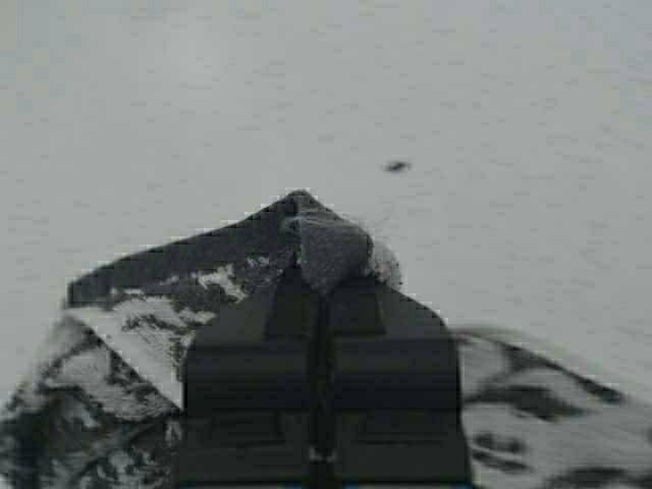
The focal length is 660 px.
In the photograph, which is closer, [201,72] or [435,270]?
[435,270]

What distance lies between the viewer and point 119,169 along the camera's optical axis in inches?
15.23

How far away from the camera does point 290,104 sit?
1.263 ft

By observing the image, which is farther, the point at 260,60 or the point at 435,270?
the point at 260,60

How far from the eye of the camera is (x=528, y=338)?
250mm

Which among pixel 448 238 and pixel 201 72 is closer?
pixel 448 238

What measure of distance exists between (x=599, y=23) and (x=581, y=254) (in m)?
0.16

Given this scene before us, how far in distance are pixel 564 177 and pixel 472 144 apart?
51 mm

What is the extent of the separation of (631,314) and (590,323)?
0.02m

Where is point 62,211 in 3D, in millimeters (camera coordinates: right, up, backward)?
(-167, 11, -375)

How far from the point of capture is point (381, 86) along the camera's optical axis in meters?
0.37

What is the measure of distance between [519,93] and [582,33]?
0.06 metres

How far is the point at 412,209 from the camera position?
1.008ft

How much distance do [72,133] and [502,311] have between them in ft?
1.01

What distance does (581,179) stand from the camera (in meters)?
0.29

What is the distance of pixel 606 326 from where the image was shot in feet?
0.81

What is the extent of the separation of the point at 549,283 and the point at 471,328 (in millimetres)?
37

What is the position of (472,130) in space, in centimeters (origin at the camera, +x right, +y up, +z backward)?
(5.9, 5.1, -33.1)

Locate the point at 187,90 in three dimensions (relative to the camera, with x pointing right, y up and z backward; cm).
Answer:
(-10.7, 9.1, -42.4)

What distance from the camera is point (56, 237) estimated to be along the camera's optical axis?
36.0 cm

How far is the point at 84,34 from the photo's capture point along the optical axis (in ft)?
1.69
